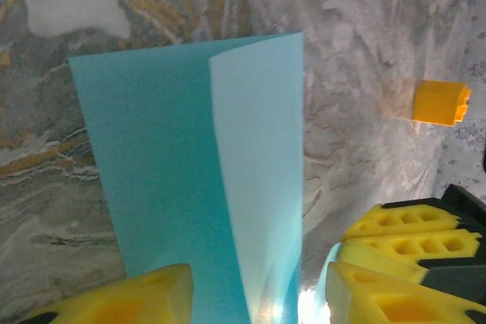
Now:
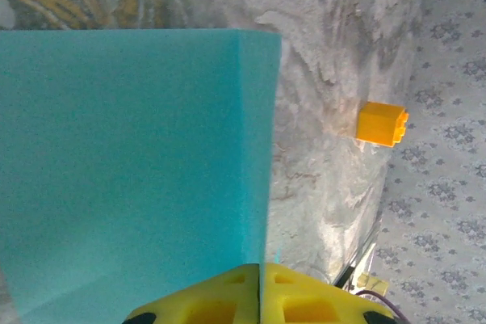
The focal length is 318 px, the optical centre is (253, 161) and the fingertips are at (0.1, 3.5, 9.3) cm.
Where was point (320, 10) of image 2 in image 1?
out of view
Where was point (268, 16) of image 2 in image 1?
[333, 1]
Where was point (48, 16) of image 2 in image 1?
[154, 22]
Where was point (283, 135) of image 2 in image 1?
[347, 121]
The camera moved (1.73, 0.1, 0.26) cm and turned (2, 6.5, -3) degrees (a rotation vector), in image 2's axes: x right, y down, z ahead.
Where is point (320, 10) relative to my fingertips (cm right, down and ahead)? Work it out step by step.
Same point in image 1: out of view, so can't triangulate
Estimated depth ≈ 19.8 cm
Right of the camera = (x - centre x) × depth / focal length = (320 - 253) × 19.8 / 318 = 4.2 cm
Down from the camera = (y - centre y) × depth / focal length = (10 - 161) × 19.8 / 318 = -9.4 cm
Offset = (right, down, depth) - fingertips = (4.2, -9.4, 19.8) - (0.1, 3.5, 9.3) = (4.1, -12.9, 10.5) cm
Between the fingers? no
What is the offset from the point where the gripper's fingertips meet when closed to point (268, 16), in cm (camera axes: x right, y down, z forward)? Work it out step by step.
Same point in image 1: (333, 1)
Lens distortion: small
Without the rotation = (333, 1) rotated by (-2, -6.5, 3) degrees = (302, 21)
Disparity in x = 302 - 268 = 34 px
Pixels from centre = 302 - 253 = 49 px
Depth = (focal length × move right - pixels from centre × move ahead) / disparity = (318 × 1.73 - 49 × 0.26) / 34 = (550.14 - 12.74) / 34 = 537.4 / 34 = 15.8 cm
Right of the camera = (x - centre x) × depth / focal length = (268 - 253) × 15.8 / 318 = 0.7 cm
Down from the camera = (y - centre y) × depth / focal length = (16 - 161) × 15.8 / 318 = -7.2 cm
Offset = (right, down, depth) - fingertips = (0.7, -7.2, 15.8) - (0.1, 3.5, 9.3) = (0.6, -10.7, 6.5) cm
Between the fingers? no
